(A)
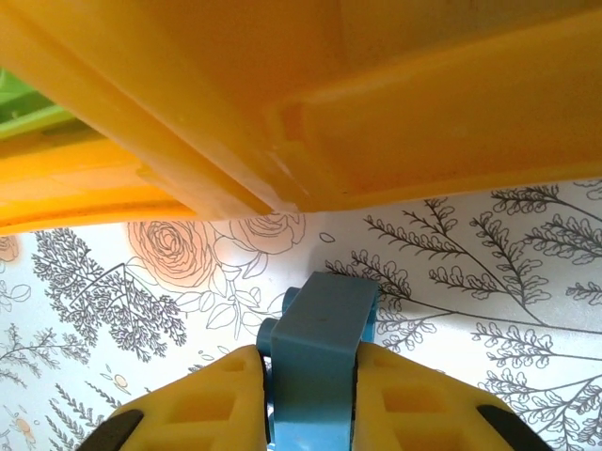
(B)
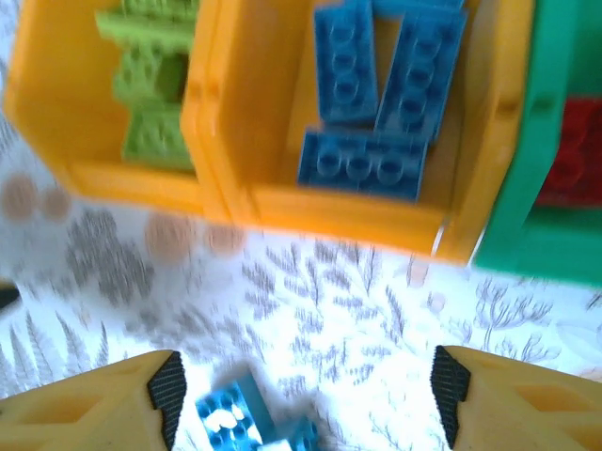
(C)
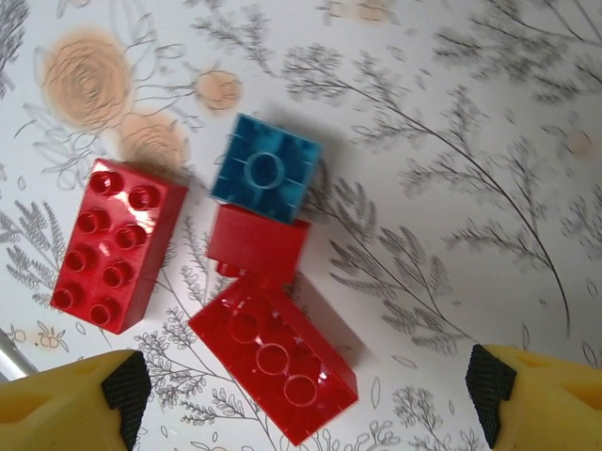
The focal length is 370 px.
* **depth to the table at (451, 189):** 148 mm
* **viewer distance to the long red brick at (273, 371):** 138 mm
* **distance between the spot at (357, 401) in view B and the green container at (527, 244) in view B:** 124 mm
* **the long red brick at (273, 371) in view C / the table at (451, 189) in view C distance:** 100 mm
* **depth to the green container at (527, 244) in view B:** 147 mm
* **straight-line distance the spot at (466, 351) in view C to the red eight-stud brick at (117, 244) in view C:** 147 mm
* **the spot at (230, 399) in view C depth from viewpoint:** 164 mm
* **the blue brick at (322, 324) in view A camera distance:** 86 mm
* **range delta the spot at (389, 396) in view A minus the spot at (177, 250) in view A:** -63 mm
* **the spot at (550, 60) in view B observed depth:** 117 mm
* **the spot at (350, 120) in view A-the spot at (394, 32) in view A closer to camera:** the spot at (350, 120) in view A
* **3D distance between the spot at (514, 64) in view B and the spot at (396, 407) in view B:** 173 mm
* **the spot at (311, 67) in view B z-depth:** 224 mm
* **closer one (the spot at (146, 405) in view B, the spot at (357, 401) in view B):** the spot at (146, 405) in view B
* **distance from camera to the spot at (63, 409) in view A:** 206 mm
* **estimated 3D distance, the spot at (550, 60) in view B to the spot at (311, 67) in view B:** 137 mm
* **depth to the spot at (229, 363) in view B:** 229 mm
